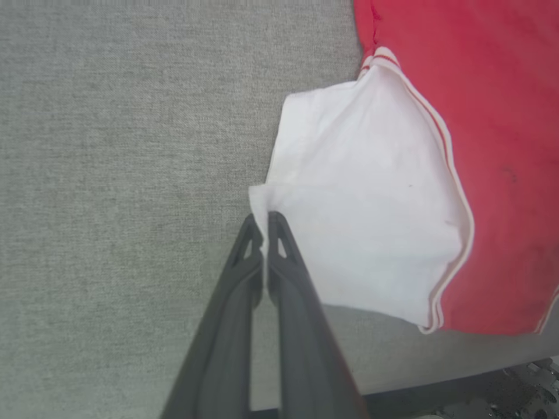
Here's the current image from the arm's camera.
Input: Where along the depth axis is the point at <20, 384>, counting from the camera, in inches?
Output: Around 5.2 in.
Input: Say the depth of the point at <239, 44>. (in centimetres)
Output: The depth is 15.3 cm.
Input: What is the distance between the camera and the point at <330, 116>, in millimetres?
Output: It's 154 mm away.
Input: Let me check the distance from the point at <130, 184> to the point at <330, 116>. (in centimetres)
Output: roughly 11.0 cm
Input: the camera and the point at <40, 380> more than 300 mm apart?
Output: No
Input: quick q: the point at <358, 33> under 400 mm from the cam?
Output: Yes
